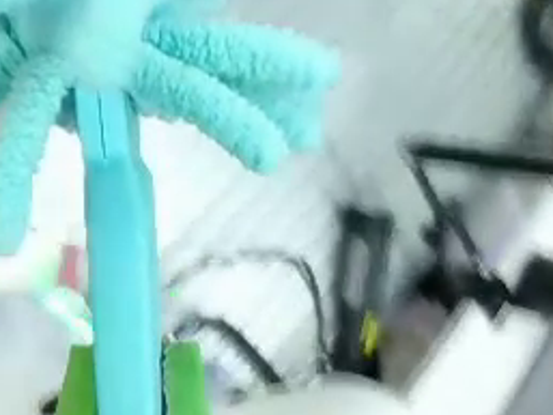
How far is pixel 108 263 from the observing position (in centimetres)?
11.0

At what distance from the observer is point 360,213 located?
0.826 metres

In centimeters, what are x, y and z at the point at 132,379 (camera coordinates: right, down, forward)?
(-2.1, 2.5, 11.1)

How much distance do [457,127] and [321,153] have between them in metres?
0.225

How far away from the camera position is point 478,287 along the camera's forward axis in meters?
0.851

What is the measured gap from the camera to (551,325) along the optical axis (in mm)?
955

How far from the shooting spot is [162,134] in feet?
2.183

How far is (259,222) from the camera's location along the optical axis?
0.754 metres

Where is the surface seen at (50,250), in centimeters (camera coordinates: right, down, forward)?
(-18.0, 3.5, 60.5)

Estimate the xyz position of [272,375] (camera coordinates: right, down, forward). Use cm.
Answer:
(-0.2, 17.0, 78.3)

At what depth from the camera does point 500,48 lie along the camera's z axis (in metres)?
0.960

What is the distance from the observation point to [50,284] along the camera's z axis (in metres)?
0.605

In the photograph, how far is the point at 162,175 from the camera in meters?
0.672
